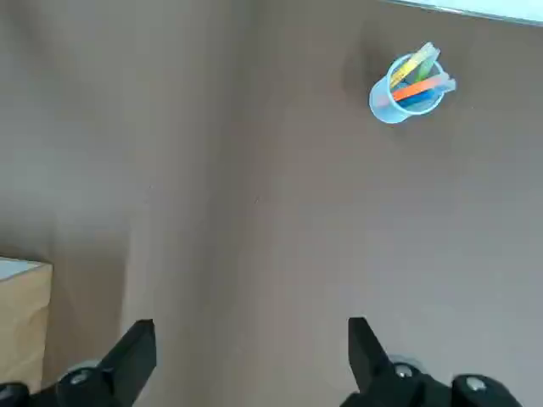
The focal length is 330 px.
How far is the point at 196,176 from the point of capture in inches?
23.15

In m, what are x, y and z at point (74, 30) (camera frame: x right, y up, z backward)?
(-0.347, 0.306, -0.570)

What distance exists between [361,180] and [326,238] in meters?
0.123

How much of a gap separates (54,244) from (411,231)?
0.650 meters

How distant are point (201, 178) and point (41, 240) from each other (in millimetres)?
314

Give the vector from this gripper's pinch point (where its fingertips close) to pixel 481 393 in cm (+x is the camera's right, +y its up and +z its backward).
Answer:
(6.3, 0.5, 7.1)

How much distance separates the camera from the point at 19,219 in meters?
0.591

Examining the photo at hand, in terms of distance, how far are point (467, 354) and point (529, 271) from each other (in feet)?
0.624

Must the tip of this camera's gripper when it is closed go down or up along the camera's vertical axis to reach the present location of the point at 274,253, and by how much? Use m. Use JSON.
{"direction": "down", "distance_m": 0.033}

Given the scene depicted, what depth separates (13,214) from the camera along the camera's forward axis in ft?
1.938

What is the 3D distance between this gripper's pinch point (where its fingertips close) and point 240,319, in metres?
0.479

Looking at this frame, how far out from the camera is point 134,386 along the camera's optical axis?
0.119m

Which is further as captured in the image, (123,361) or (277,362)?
(277,362)

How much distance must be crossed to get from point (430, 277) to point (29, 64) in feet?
2.672

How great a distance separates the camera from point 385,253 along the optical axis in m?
0.599

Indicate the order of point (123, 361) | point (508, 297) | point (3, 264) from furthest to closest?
point (508, 297) > point (3, 264) > point (123, 361)

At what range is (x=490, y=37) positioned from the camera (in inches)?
22.62

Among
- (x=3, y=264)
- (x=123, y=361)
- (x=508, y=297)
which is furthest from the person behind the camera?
(x=508, y=297)

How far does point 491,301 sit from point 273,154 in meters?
0.488

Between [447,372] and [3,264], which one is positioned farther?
[447,372]

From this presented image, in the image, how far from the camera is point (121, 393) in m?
0.109

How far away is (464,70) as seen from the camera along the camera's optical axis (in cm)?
57.8

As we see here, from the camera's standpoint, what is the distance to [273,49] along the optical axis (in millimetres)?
574

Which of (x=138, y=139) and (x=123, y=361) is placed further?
(x=138, y=139)

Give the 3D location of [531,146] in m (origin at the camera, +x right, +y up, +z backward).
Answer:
(0.467, 0.106, -0.587)

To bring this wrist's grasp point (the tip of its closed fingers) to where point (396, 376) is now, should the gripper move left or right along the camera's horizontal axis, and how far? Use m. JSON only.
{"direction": "right", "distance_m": 0.044}

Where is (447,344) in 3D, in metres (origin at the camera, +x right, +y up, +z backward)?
(0.328, -0.262, -0.611)
